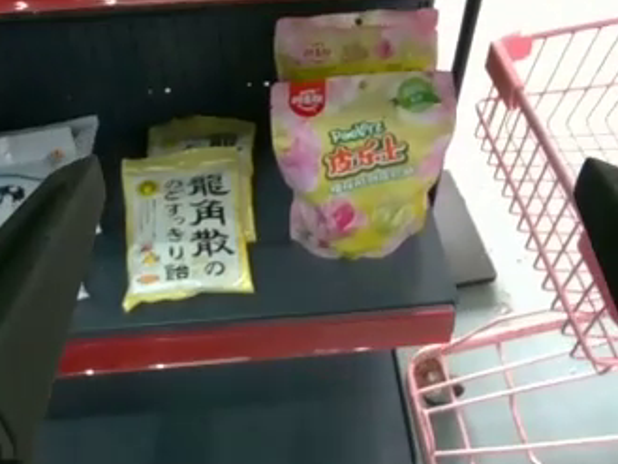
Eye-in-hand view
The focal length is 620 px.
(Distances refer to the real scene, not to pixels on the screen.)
Operator: Straight-line distance, point (216,10) to point (158,269)?
Robot: About 28.5 centimeters
Operator: Give the 3D distance separating the spot near (361,134) and point (408,320).
Robot: About 19.7 centimeters
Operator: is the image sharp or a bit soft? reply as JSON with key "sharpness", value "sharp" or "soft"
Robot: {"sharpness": "soft"}
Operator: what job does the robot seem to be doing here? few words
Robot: picking or stocking bagged sweets
Operator: Say how far point (342,310) is from point (284,145).
Robot: About 17.9 centimeters
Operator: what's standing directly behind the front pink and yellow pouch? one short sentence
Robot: Another pink and yellow pouch is behind it.
Operator: How far is the spot near (361,134) from where the picture was taken?
Robot: About 57.1 centimeters
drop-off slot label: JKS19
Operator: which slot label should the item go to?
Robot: slot JKS19
